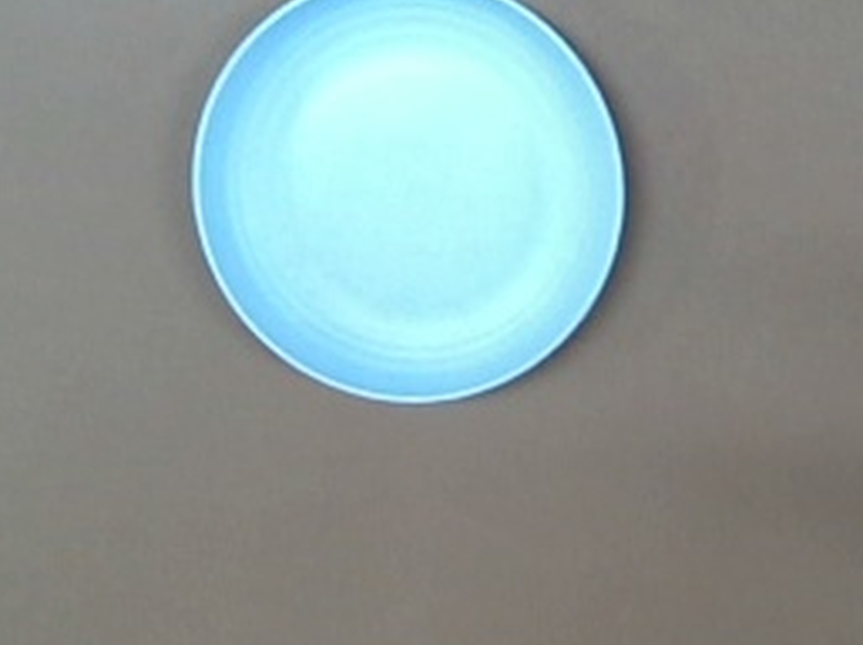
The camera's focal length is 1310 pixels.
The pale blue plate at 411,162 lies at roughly 24.2 inches from the camera.
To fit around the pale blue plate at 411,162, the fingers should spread 7.9 inches.
